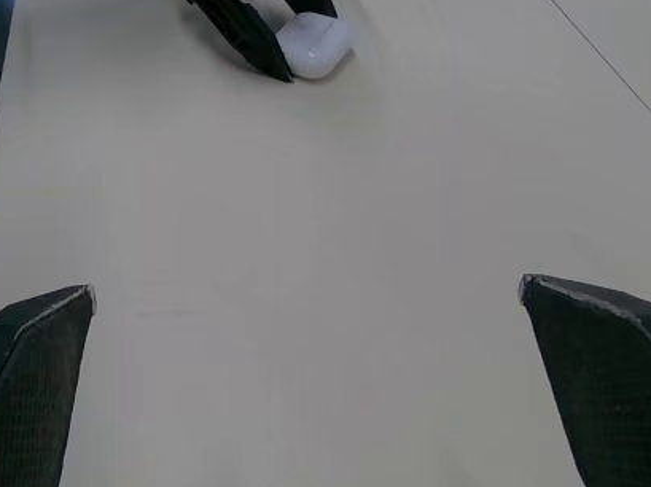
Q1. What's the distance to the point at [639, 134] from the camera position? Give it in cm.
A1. around 38.2 cm

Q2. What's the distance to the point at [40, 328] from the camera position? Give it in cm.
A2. around 7.7 cm

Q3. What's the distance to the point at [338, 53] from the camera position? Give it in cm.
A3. around 39.0 cm

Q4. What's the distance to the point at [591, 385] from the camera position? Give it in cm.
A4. around 8.8 cm

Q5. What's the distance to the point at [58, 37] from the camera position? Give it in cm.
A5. around 41.2 cm

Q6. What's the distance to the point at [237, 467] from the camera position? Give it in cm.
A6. around 23.8 cm

